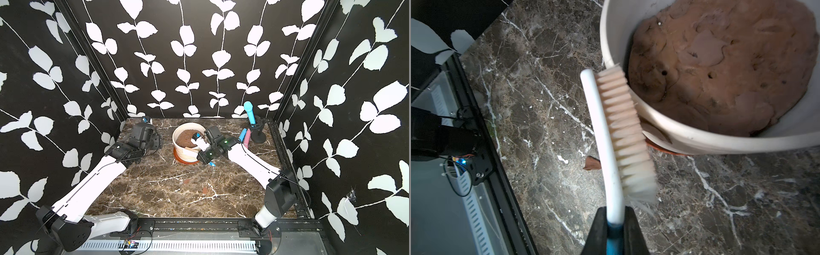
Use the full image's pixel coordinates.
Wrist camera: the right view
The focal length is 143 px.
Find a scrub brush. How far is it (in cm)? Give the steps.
Pixel: (605, 132)
Endpoints: (600, 162), (649, 154)
Span in pixels = √((649 - 600)² + (162 - 154)²) = 50 px
Real span ≈ 2.9 cm
Depth = focal length × real span / span in pixels = 143 × 2.9 / 50 = 8.3 cm
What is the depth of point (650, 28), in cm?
17.9
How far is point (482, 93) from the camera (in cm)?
39.8
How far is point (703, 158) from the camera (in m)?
0.241
